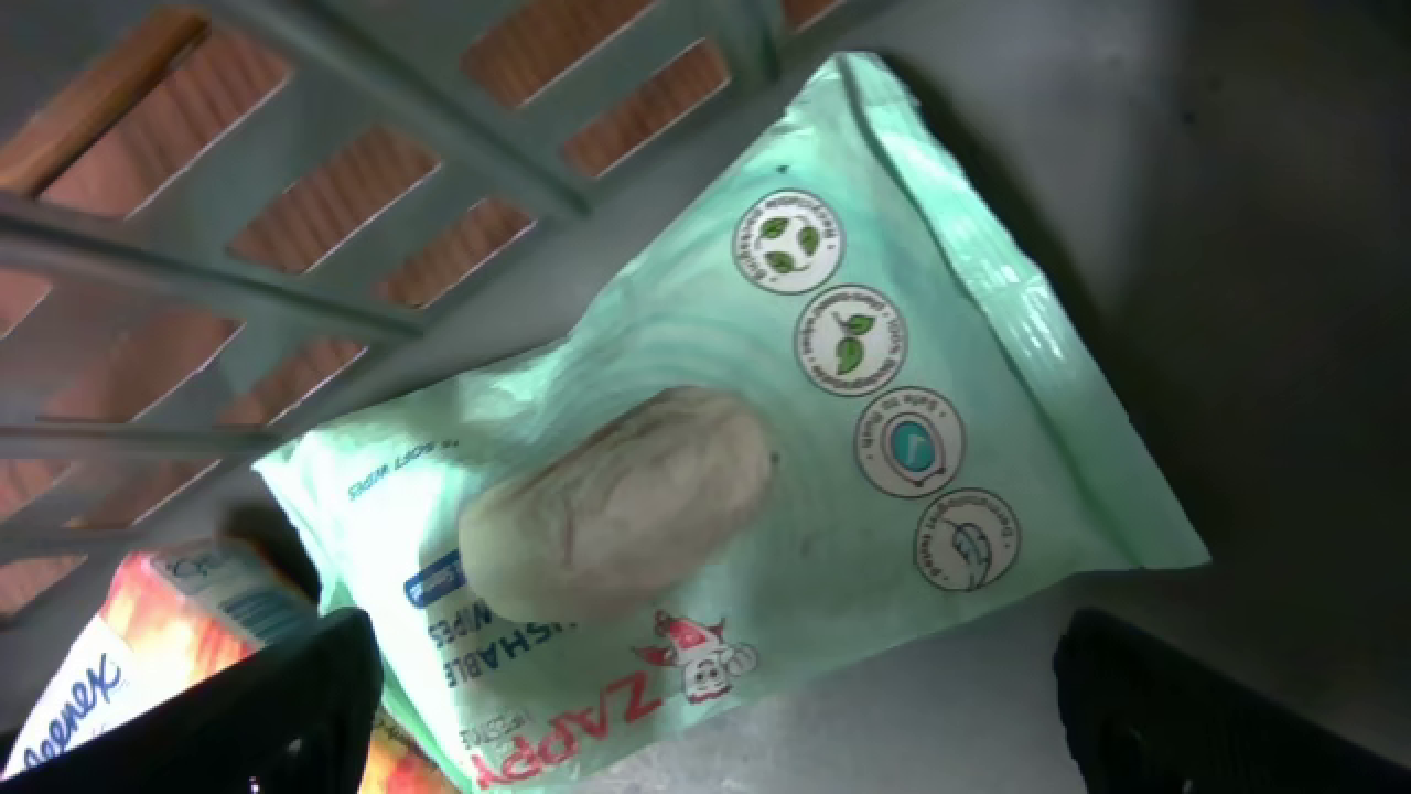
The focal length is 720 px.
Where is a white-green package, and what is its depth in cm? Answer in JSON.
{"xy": [841, 296], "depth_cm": 9.3}
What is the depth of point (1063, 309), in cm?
10.7
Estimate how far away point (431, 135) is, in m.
0.082
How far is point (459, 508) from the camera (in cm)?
10.0
